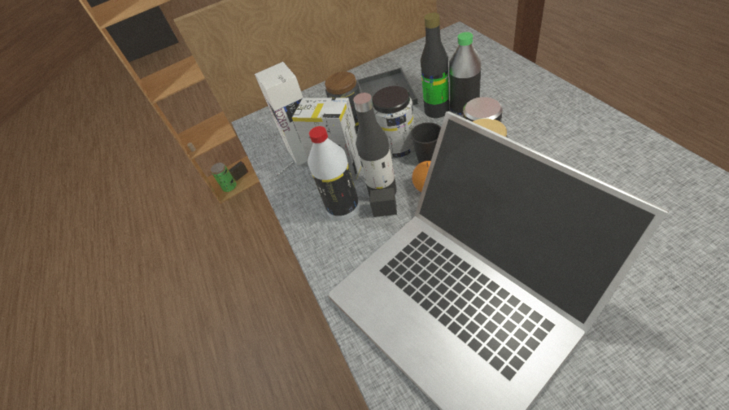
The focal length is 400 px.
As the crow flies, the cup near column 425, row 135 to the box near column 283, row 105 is 11.8 inches.
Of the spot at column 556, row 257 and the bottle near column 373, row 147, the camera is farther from the bottle near column 373, row 147.
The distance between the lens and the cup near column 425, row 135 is 33.9 inches.
